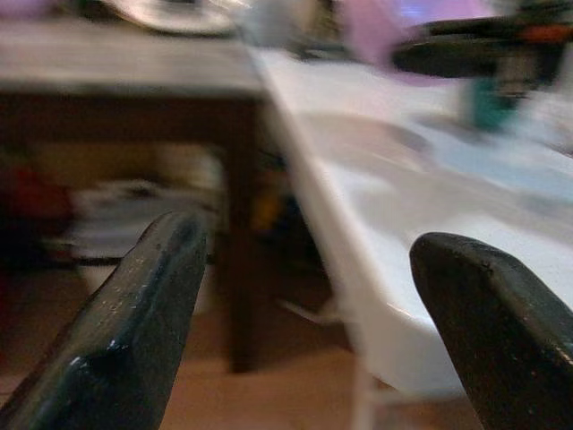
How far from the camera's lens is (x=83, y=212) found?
1.050 meters

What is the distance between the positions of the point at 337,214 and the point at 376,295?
7.3 centimetres

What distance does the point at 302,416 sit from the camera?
33.04 inches

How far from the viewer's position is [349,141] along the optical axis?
34.4 cm

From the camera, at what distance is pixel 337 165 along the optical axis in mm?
293

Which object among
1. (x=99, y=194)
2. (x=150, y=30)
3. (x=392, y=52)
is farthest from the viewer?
(x=99, y=194)

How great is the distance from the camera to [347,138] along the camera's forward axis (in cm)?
35.1

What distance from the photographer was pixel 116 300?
0.205ft

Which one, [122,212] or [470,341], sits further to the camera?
[122,212]

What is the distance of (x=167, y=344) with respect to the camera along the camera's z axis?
0.072m

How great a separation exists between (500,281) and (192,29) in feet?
2.905

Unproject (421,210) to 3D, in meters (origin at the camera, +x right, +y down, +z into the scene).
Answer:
(0.086, -0.002, 0.239)

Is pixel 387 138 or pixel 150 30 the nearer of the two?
pixel 387 138

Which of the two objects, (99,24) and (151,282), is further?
(99,24)

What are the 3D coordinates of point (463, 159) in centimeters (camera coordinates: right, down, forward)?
(15.3, -4.8, 32.2)

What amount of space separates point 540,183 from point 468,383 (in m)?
0.278

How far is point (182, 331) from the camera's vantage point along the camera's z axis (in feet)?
0.268

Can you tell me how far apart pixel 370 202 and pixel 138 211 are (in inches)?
35.45

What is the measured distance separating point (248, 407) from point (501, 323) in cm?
90.7

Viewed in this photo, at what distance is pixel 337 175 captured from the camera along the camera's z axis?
0.908 feet

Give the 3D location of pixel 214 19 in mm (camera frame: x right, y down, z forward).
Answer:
(-171, -436, 811)

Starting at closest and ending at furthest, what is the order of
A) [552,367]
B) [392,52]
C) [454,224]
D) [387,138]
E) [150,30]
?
1. [552,367]
2. [454,224]
3. [392,52]
4. [387,138]
5. [150,30]

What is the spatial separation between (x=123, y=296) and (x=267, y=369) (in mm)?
953
